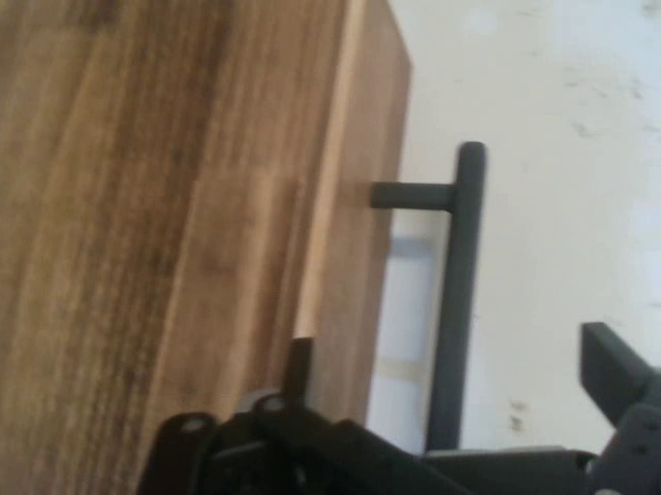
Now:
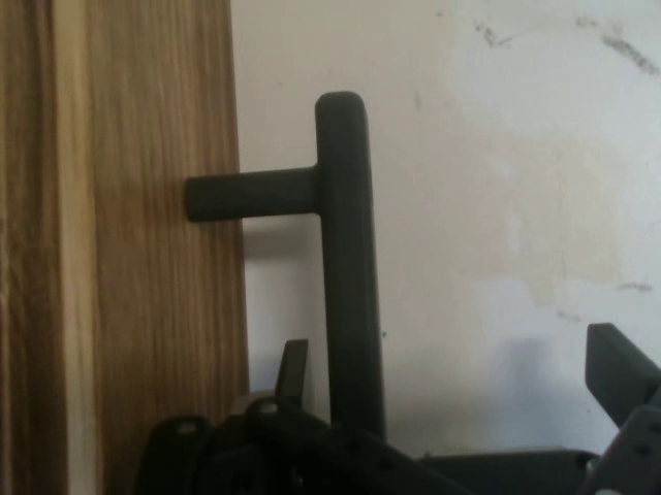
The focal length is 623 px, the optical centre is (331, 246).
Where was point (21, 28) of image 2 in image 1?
[326, 83]
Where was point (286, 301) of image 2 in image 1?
[414, 286]
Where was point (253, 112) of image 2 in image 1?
[412, 162]
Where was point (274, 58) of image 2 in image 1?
[432, 130]
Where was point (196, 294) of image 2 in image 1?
[366, 252]
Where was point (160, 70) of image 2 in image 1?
[373, 119]
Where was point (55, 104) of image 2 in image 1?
[333, 120]
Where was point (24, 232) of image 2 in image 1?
[312, 174]
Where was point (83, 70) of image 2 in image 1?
[347, 107]
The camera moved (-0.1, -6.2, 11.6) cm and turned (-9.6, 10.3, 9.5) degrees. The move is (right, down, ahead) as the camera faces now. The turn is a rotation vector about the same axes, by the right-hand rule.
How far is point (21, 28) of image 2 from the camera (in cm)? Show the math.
In image 1: (326, 83)
Lens distortion: small
Corrected for the turn = (326, 83) rotated by (9.6, -10.3, -9.5) degrees = (170, -27)
Disparity in x = 170 - 21 = 149 px
Pixels from centre = 170 - 331 = -161 px
Depth = (focal length × move right - pixels from centre × move ahead) / disparity = (623 × (-0.1) - (-161) × 11.6) / 149 = (-62.3 - (-1867.6)) / 149 = 1805.3 / 149 = 12.1 cm
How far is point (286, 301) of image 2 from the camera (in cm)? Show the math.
In image 1: (414, 286)
Lens distortion: small
Corrected for the turn = (414, 286) rotated by (9.6, -10.3, -9.5) degrees = (299, 177)
Disparity in y = 177 - 301 = -124 px
Pixels from centre = 177 - 246 = -69 px
Depth = (focal length × move down - pixels from centre × move ahead) / disparity = (623 × (-6.2) - (-69) × 11.6) / (-124) = (-3862.6 - (-800.4)) / (-124) = -3062.2 / (-124) = 24.7 cm
